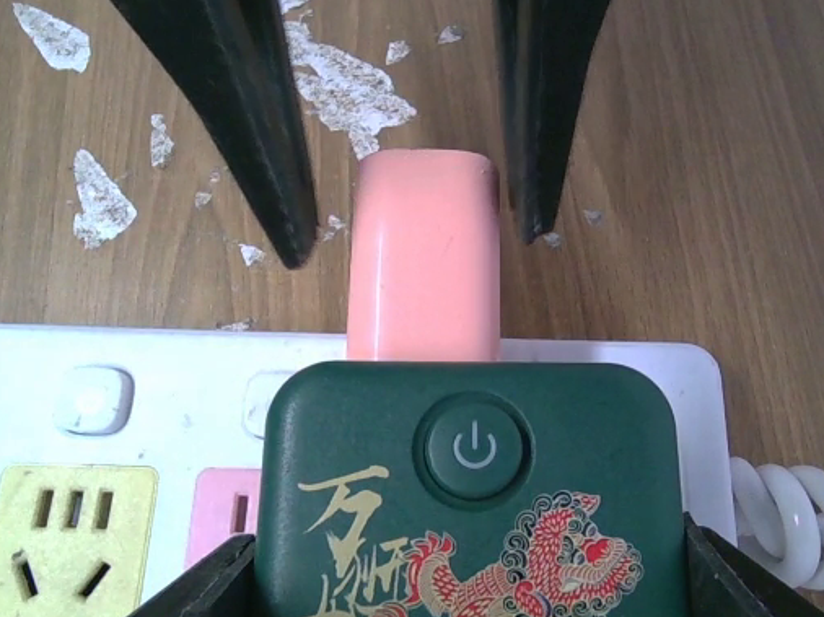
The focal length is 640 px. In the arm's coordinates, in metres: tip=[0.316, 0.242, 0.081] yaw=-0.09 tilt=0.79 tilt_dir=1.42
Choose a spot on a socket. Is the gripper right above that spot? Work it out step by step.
Socket: at (64, 560)
Going straight down, the gripper lands at: (469, 569)
Error right in the image: about -0.083 m
Error up in the image: about 0.003 m
Image right, in the arm's axes = (cos(yaw), sin(yaw)) = (cos(-0.09), sin(-0.09)) = (0.996, -0.090)
Image up, in the arm's axes = (-sin(yaw), cos(yaw)) = (0.090, 0.996)
Move = error right * image right + error up * image up = -0.083 * (0.996, -0.090) + 0.003 * (0.090, 0.996) = (-0.082, 0.010) m
Target = tip + move = (0.316, 0.242) + (-0.082, 0.010) = (0.234, 0.252) m
Distance to move = sqrt((-0.082)^2 + 0.010^2) = 0.083 m
Lined up (within 0.02 m)? 0.083 >= 0.02, so no
